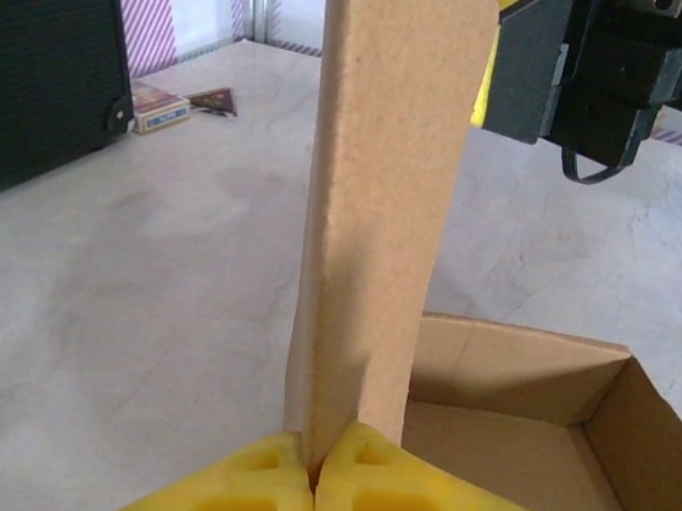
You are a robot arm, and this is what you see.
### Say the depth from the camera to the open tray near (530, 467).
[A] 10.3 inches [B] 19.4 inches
A

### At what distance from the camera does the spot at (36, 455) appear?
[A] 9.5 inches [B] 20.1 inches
A

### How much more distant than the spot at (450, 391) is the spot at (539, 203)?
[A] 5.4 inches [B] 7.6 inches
B

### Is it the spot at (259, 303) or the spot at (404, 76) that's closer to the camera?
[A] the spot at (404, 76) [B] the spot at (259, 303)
A

